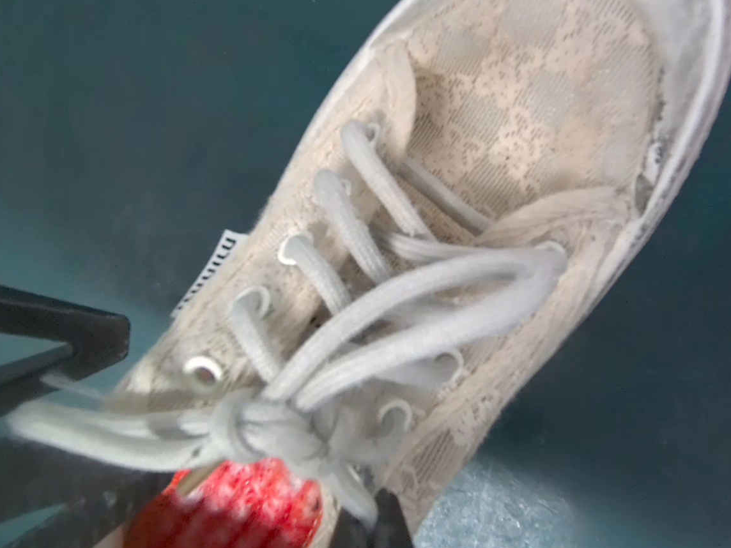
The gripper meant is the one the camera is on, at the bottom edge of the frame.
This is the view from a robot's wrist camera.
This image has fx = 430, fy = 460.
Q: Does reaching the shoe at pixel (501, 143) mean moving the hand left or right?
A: Right!
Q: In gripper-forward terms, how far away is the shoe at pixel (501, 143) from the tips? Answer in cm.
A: About 7.5 centimetres, forward only.
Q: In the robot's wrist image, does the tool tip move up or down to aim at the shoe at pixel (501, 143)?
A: Shift up.
